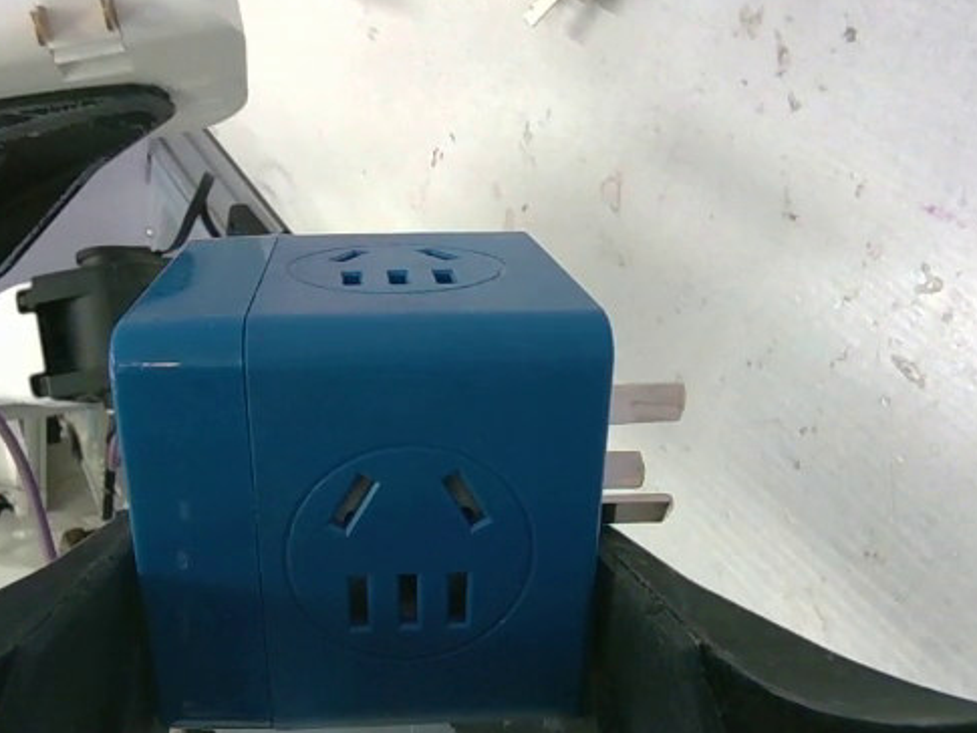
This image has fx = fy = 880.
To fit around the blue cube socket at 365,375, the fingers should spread 6 cm.
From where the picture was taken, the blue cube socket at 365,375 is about 10 cm away.
